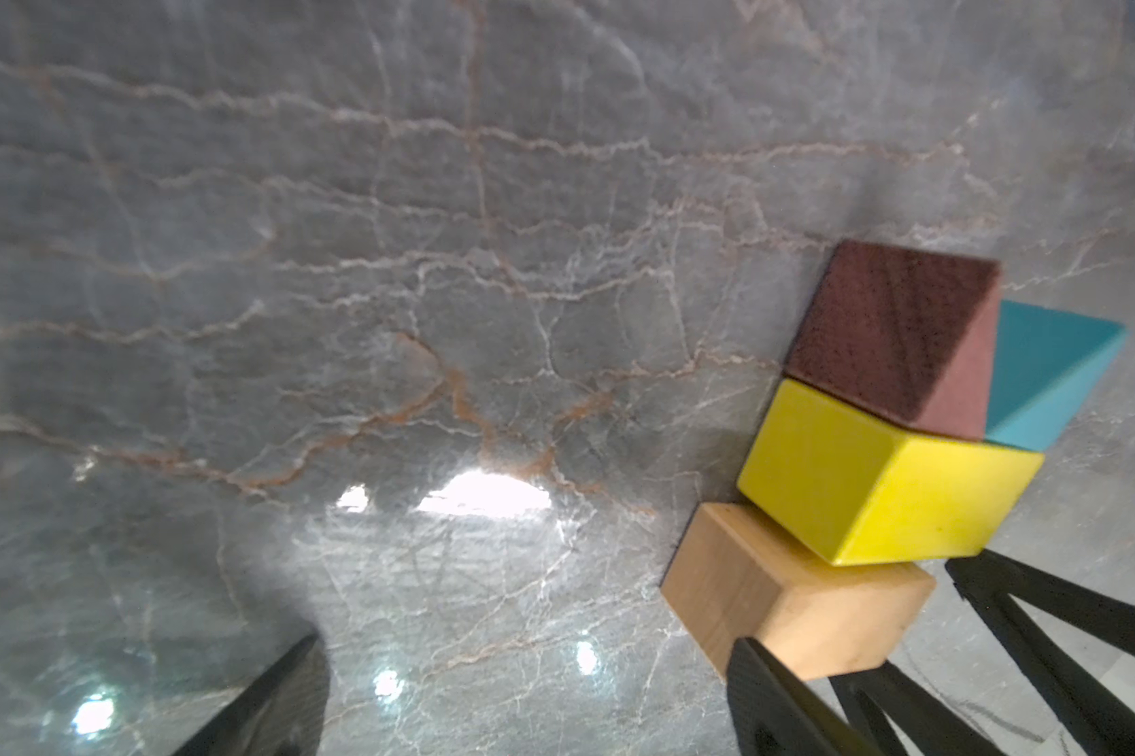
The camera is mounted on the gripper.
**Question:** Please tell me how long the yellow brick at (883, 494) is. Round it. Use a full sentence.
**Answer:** The overall length of the yellow brick at (883, 494) works out to 6 cm.

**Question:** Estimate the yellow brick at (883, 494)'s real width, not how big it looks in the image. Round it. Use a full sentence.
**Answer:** The width across the yellow brick at (883, 494) works out to 3 cm.

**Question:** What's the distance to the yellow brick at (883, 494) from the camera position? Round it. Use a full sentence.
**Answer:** From the lens, the yellow brick at (883, 494) is about 8 cm away.

